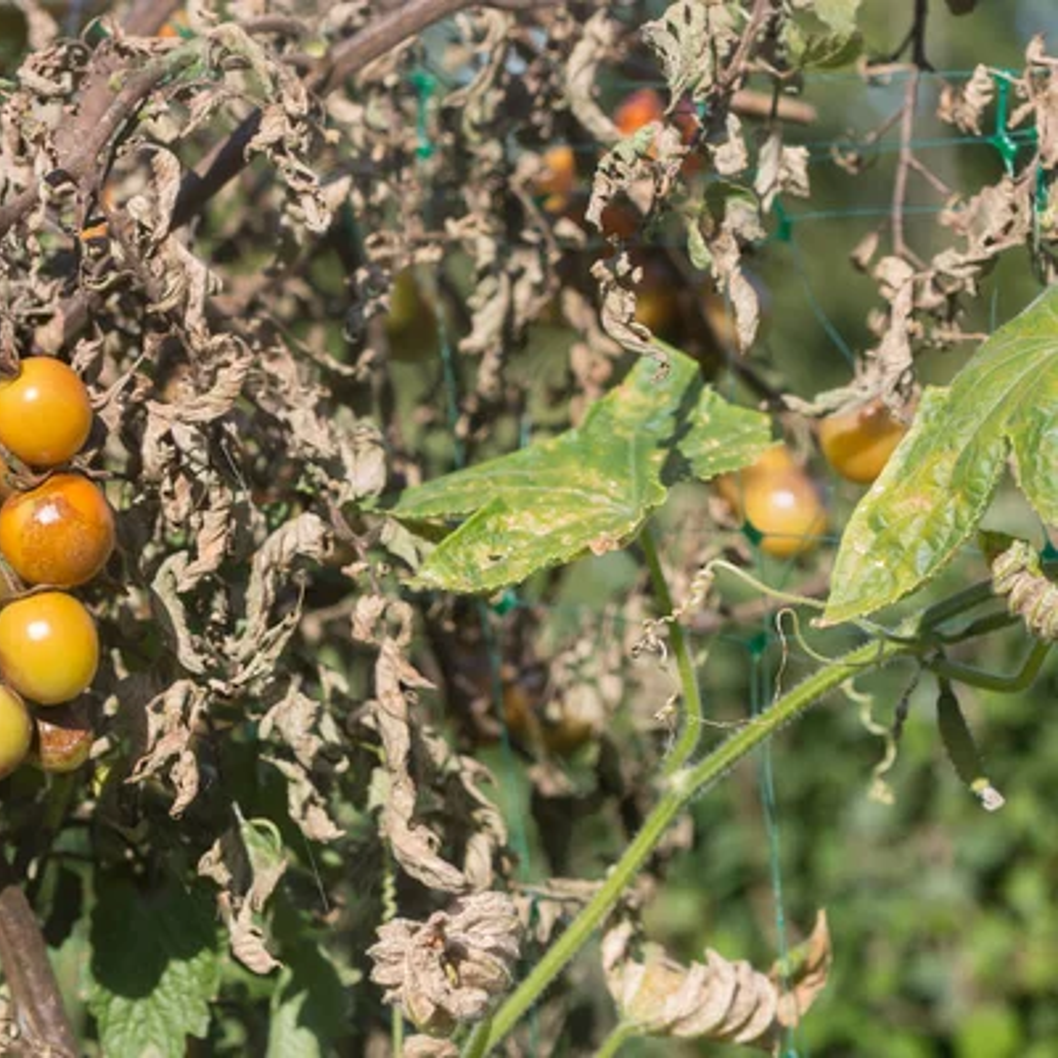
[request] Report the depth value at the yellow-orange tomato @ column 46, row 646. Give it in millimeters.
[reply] The yellow-orange tomato @ column 46, row 646 has a depth from the camera of 733 mm.
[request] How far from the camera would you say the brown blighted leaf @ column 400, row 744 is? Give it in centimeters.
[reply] The z-distance from the camera to the brown blighted leaf @ column 400, row 744 is 78.8 cm.
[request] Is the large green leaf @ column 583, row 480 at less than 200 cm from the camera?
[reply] Yep
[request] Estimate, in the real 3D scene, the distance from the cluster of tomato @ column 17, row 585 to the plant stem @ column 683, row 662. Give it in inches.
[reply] The estimated distance from the plant stem @ column 683, row 662 to the cluster of tomato @ column 17, row 585 is 7.8 in.
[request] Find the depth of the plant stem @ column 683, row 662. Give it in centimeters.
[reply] The plant stem @ column 683, row 662 appears at a camera distance of 80.6 cm.
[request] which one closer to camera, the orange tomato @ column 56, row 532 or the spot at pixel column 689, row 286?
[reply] In this photo, of the orange tomato @ column 56, row 532 and the spot at pixel column 689, row 286, the one closer to the camera is the orange tomato @ column 56, row 532.
